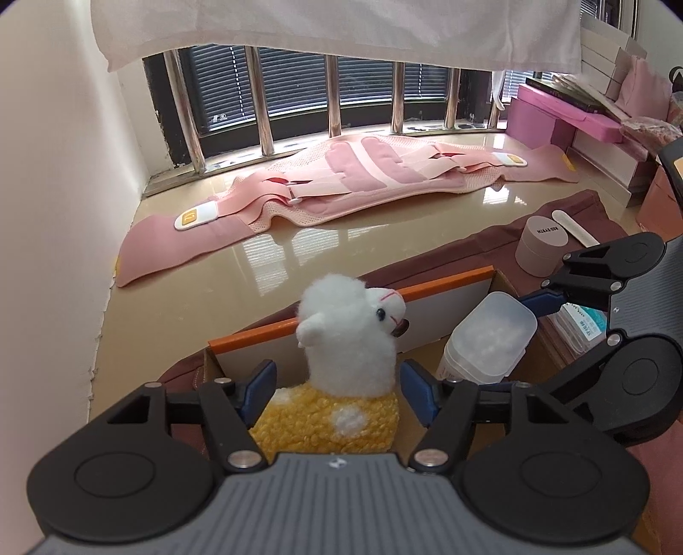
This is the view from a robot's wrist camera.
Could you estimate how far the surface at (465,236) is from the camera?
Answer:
around 0.374 m
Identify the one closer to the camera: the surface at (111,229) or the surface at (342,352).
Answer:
the surface at (342,352)
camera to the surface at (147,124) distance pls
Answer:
around 0.493 m
